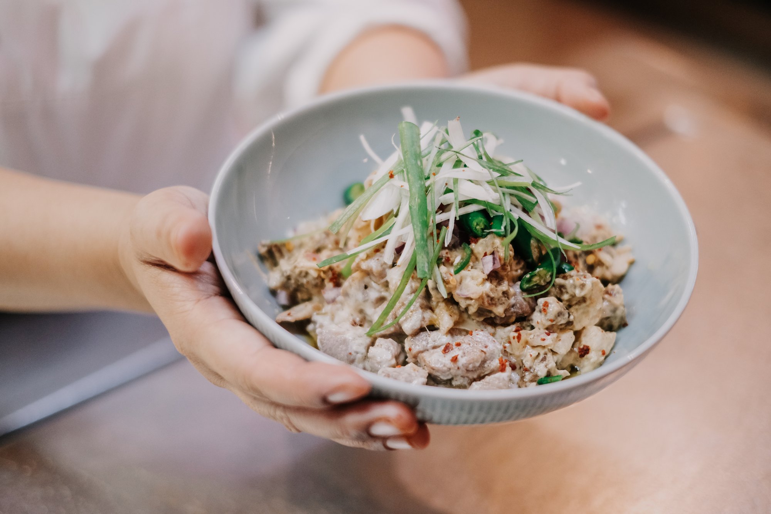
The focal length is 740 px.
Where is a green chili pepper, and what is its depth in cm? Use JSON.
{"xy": [545, 270], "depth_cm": 31.2}
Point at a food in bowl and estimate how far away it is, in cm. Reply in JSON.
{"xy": [453, 269], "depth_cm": 30.6}
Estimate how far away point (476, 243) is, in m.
0.309
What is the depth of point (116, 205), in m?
0.339
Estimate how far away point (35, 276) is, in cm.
36.2
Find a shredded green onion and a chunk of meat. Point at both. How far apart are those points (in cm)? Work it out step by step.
Shredded green onion: at (415, 195), depth ≈ 30.4 cm
Chunk of meat: at (455, 354), depth ≈ 28.8 cm
Difference in the image plane ≈ 6.5 cm
Depth difference = 30.4 − 28.8 = 1.6 cm
Total distance = √(difference in the image plane² + depth difference²) = √(6.5² + 1.6²) = 6.7 cm
